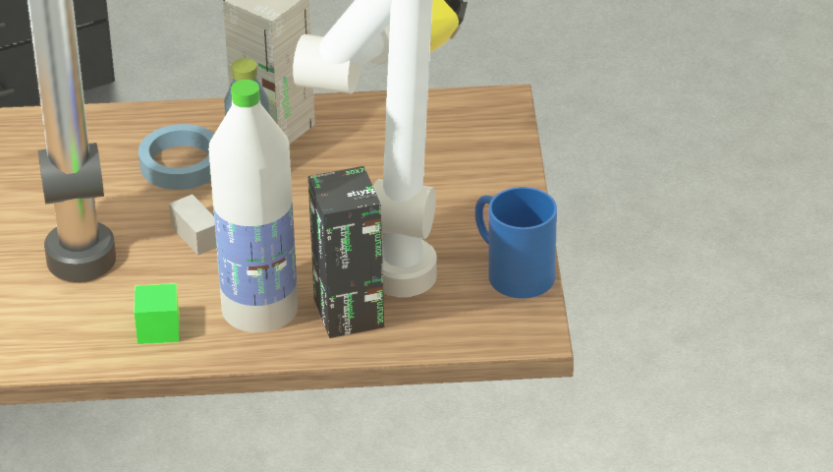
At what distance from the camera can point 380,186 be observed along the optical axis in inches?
118.59

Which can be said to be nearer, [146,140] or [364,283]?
[364,283]

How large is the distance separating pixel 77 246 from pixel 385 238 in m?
0.36

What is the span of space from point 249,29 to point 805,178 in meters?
1.69

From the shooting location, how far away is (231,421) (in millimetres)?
4167

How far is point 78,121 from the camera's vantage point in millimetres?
2968

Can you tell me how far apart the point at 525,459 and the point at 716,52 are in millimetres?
1150

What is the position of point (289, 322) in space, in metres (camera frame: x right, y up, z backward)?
(-0.145, -0.098, -3.032)

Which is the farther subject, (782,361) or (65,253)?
(782,361)

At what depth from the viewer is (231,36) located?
3.22m

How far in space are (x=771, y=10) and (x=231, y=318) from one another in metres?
2.26

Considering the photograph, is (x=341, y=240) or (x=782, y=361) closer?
(x=341, y=240)

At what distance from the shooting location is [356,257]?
9.665 feet

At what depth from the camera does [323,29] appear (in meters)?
5.00

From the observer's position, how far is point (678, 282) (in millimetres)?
4414

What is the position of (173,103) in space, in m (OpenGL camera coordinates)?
(-0.308, 0.168, -3.365)

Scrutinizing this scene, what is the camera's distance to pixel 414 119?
2.95m
